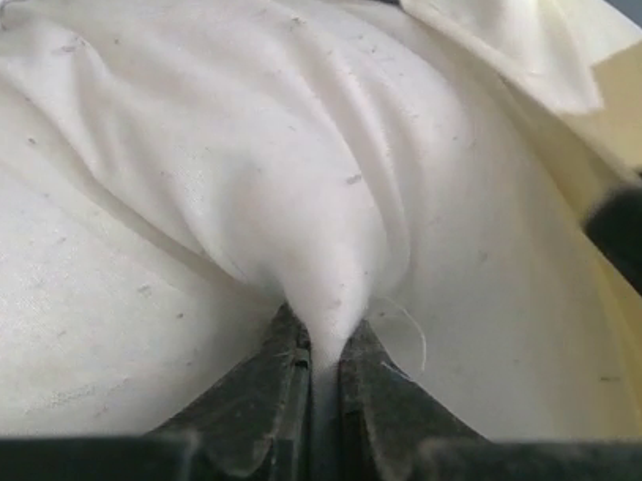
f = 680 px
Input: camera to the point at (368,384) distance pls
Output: About 9.8cm.
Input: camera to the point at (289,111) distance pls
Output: About 13.1cm.
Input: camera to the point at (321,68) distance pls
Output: About 13.6cm.
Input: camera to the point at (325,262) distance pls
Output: About 11.7cm.
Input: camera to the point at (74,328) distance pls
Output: About 10.9cm.
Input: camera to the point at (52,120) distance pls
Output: About 12.0cm.
